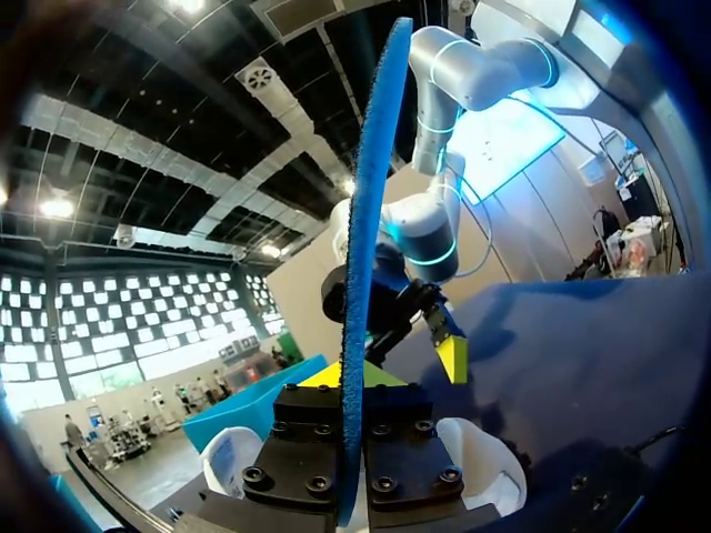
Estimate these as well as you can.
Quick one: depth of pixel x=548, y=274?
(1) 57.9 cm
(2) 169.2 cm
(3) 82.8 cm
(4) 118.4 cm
2
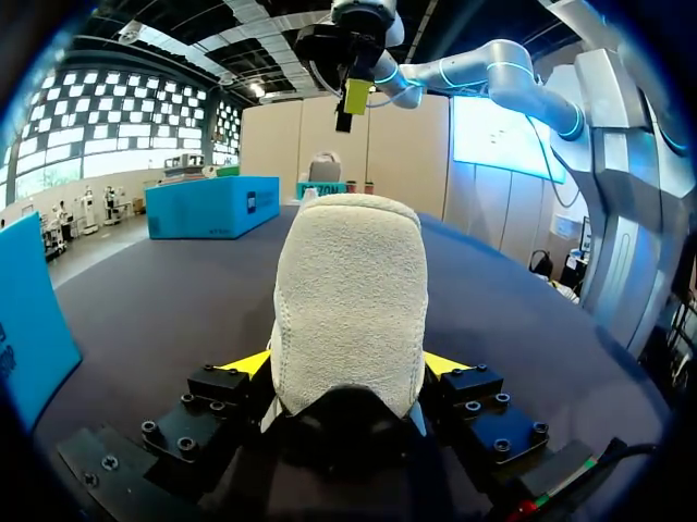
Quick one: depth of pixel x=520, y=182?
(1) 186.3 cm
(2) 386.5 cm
1
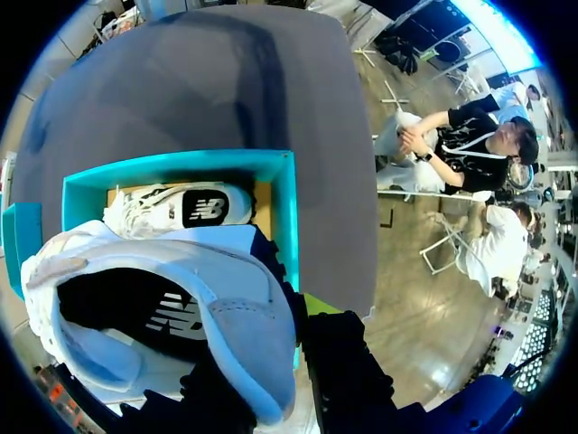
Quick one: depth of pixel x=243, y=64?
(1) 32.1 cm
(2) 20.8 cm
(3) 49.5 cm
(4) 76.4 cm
1
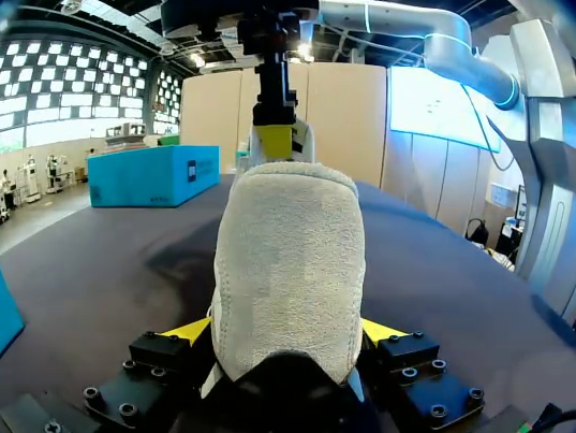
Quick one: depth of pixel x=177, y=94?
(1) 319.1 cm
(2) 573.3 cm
2
